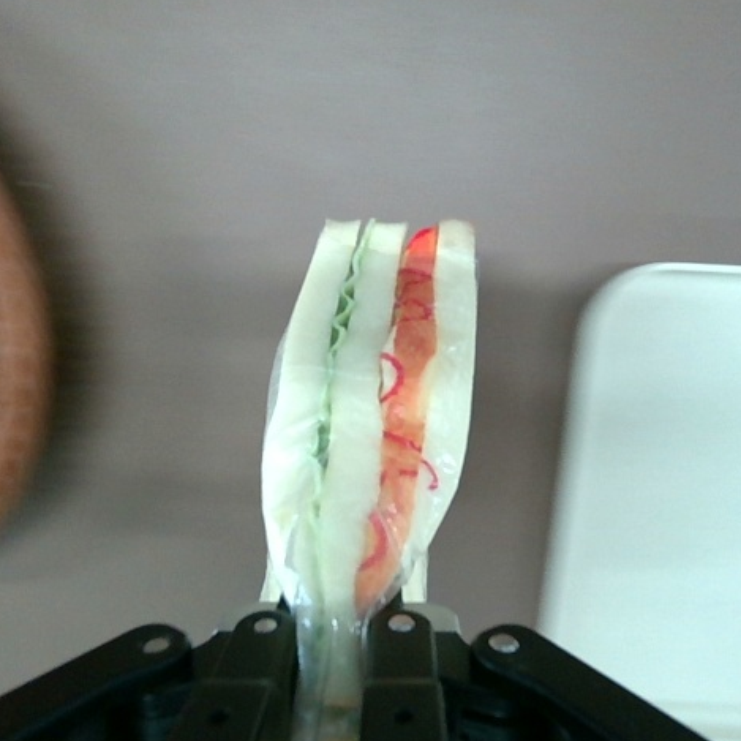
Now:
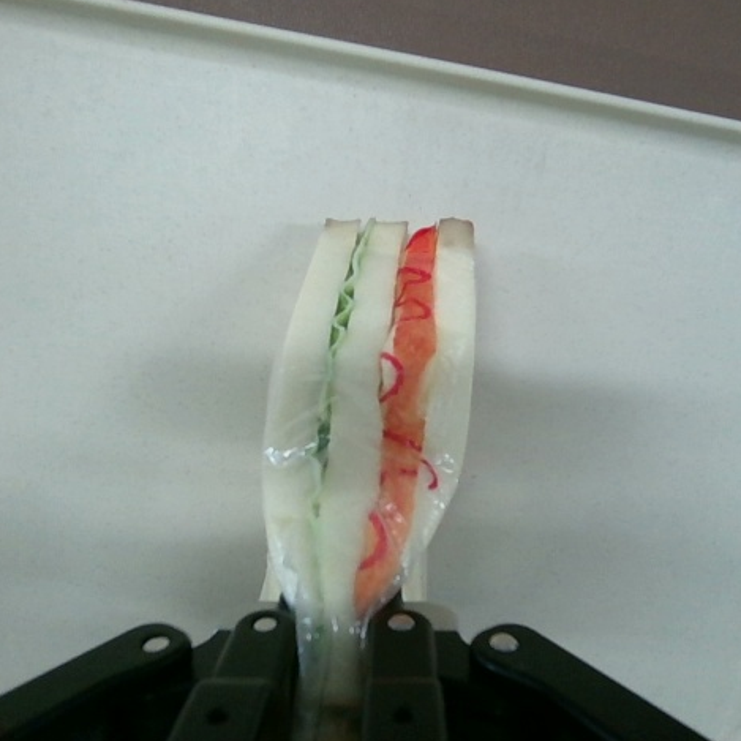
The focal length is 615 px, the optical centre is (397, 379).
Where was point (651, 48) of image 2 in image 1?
out of view
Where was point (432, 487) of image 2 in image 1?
moved
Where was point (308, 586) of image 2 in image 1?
moved
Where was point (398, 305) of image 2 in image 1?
moved
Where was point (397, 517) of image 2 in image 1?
moved
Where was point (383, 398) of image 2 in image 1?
moved
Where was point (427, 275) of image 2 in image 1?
moved
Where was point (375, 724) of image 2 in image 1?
on the gripper
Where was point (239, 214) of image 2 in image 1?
out of view
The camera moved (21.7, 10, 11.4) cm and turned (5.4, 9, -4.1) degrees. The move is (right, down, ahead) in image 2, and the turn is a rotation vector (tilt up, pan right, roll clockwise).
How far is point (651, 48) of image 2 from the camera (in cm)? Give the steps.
In image 1: out of view, so can't triangulate
Depth ≈ 21.2 cm
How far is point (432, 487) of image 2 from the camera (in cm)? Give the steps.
In image 1: it moved, so can't triangulate
Depth ≈ 13.3 cm
